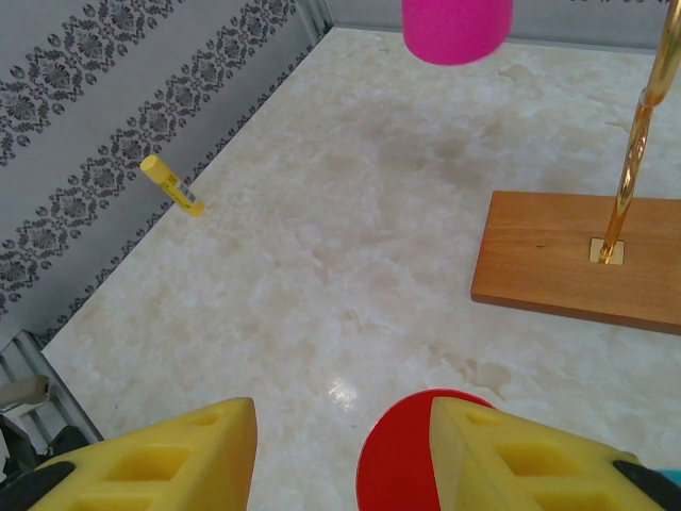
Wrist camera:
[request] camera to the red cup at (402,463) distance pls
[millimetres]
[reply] 205mm from the camera.
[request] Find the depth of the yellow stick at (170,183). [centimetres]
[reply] It's 55.9cm away.
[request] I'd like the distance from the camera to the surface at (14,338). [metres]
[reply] Roughly 0.610m from the viewpoint.
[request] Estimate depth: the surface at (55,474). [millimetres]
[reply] I'd say 61mm.
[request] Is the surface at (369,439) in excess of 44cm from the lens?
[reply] no
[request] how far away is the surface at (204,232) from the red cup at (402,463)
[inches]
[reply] They're about 18.2in apart.
